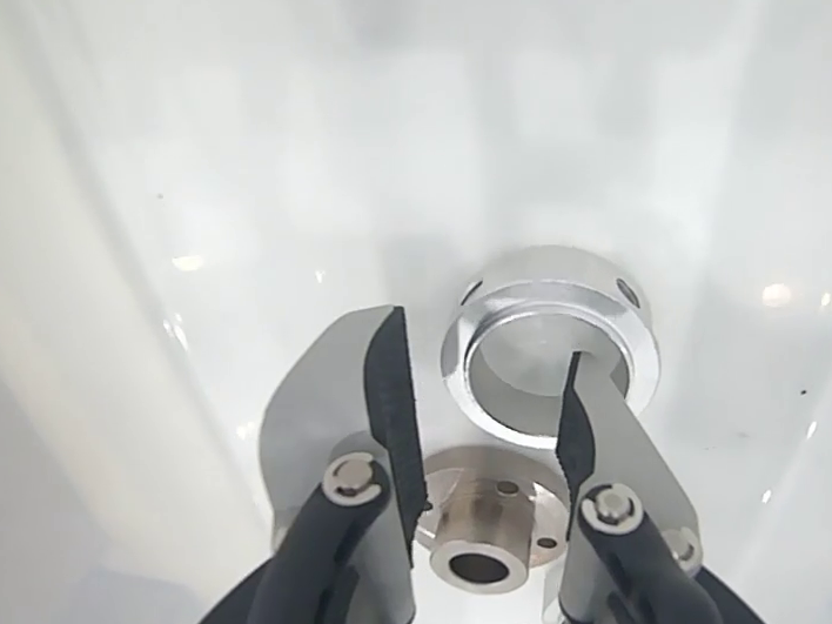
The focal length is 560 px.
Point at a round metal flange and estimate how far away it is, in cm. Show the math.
Pixel: (535, 308)
Opposite edges: (446, 383), (646, 304)
Apparent size = √((646 - 446)² + (383 - 304)²) = 215 px
Physical size ≈ 5.0 cm
Depth = focal length × physical size / apparent size = 560 × 5.0 / 215 = 13.0 cm
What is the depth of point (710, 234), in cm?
11.7
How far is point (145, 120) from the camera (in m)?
0.118
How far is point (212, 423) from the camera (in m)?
0.182
